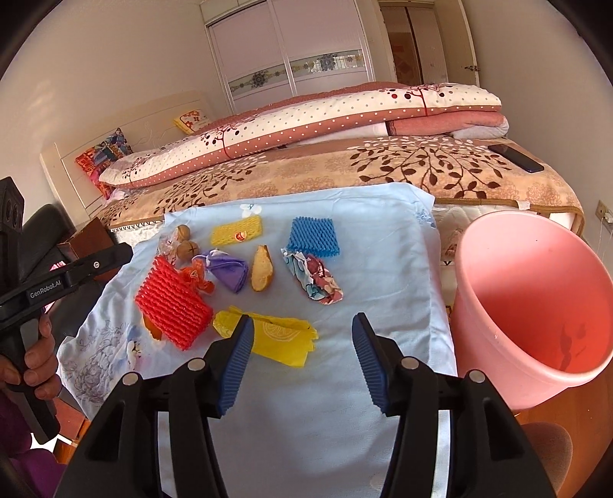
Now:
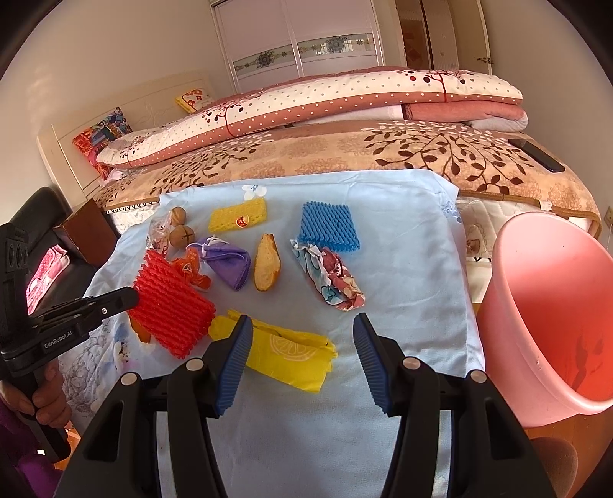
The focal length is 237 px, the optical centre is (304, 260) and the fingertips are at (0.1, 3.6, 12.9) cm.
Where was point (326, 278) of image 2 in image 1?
[310, 278]
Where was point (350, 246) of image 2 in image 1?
[331, 252]
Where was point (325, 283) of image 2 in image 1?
[309, 282]
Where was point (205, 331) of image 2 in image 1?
[210, 325]
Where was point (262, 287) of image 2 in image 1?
[258, 288]
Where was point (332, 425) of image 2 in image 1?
[315, 396]
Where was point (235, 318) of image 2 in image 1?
[235, 313]
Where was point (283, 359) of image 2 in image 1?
[272, 340]
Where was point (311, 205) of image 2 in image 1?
[299, 220]
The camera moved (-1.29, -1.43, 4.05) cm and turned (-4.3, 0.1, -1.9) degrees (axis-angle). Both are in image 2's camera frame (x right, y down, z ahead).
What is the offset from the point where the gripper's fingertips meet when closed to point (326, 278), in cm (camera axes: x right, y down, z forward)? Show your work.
In image 1: (310, 278)
Lens distortion: small
Without the rotation = (310, 278) rotated by (4.3, -0.1, 1.9) degrees = (309, 260)
Disparity in y = 260 − 278 = -18 px
Pixels from centre = 260 − 260 = 0 px
Depth = (focal length × move down − pixels from centre × move ahead) / disparity = (237 × (-1.43) − 0 × 4.05) / (-18) = (-338.91 − 0) / (-18) = -338.91 / (-18) = 18.8 cm
Right of the camera = (x − centre x) × depth / focal length = (326 − 304) × 18.8 / 237 = 1.7 cm
Down from the camera = (y − centre y) × depth / focal length = (278 − 260) × 18.8 / 237 = 1.4 cm
Offset = (right, down, depth) − fingertips = (1.7, 1.4, 18.8) − (0.1, 3.6, 12.9) = (1.6, -2.2, 5.9) cm
Would closing now pinch that exact spot? no
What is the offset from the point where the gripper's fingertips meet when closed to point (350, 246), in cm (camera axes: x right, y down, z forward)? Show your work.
In image 1: (331, 252)
Lens distortion: small
Without the rotation = (331, 252) rotated by (4.3, -0.1, 1.9) degrees = (331, 235)
Disparity in x = 331 − 350 = -19 px
Pixels from centre = 331 − 304 = 27 px
Depth = (focal length × move right − pixels from centre × move ahead) / disparity = (237 × (-1.29) − 27 × 4.05) / (-19) = (-305.73 − 109.35) / (-19) = -415.08 / (-19) = 21.8 cm
Right of the camera = (x − centre x) × depth / focal length = (350 − 304) × 21.8 / 237 = 4.2 cm
Down from the camera = (y − centre y) × depth / focal length = (246 − 260) × 21.8 / 237 = -1.3 cm
Offset = (right, down, depth) − fingertips = (4.2, -1.3, 21.8) − (0.1, 3.6, 12.9) = (4.1, -4.9, 8.9) cm
Would closing now pinch that exact spot? no
